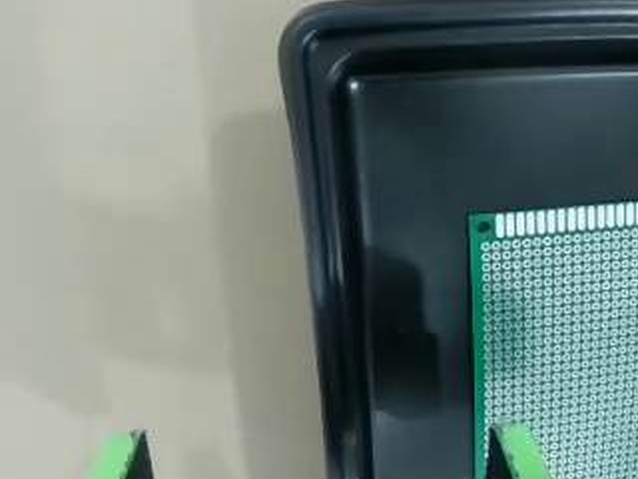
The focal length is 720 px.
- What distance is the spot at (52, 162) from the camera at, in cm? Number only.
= 16.1
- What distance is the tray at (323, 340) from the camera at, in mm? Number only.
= 136
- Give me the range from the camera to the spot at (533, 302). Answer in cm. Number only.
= 16.9
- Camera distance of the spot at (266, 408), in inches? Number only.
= 6.9
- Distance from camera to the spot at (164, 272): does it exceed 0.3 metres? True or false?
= False.
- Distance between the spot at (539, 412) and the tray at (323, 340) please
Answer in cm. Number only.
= 7.2
